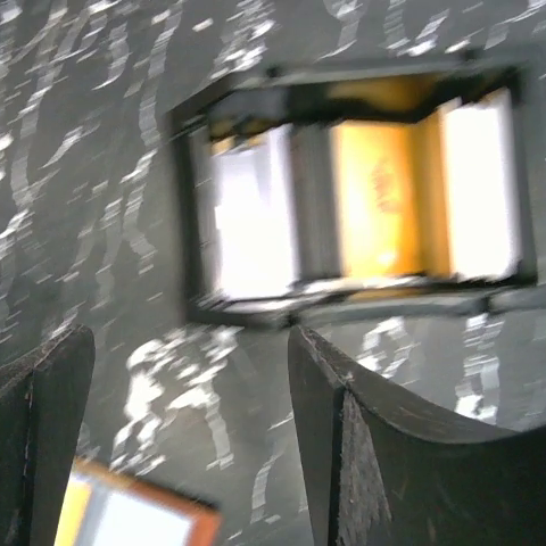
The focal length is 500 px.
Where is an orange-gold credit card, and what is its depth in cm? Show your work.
Location: (371, 145)
Edges: (370, 121), (382, 277)
Span in the image = √((382 − 370)² + (277 − 121)²) = 156 px
Real span ≈ 8.9 cm
Distance from the camera = focal length × real span / span in the image = 500 × 8.9 / 156 = 28.5 cm
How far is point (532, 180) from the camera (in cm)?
23.2
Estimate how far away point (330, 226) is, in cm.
28.0
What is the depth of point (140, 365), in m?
0.31
